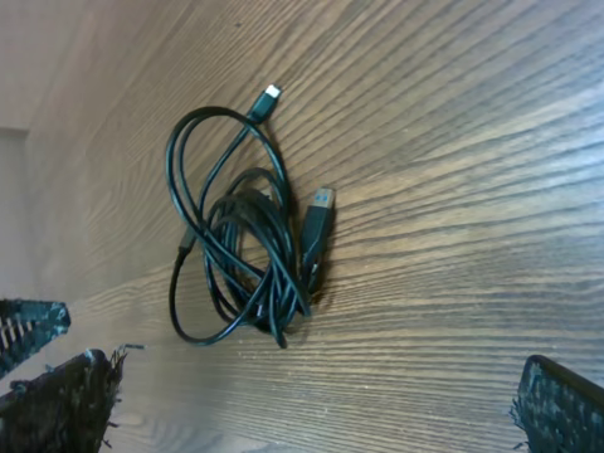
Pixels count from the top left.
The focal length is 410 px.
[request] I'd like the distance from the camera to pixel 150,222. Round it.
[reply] 0.45 m.
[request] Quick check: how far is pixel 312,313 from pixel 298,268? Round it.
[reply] 0.04 m.
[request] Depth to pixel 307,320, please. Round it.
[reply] 0.28 m.
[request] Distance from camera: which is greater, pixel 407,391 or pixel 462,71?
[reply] Pixel 407,391.
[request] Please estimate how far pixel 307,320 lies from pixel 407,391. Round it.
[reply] 0.08 m.
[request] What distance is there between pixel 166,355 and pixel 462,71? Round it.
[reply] 0.40 m.
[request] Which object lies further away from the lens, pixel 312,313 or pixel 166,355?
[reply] Pixel 166,355.
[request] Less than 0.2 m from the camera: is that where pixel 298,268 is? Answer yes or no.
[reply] No.
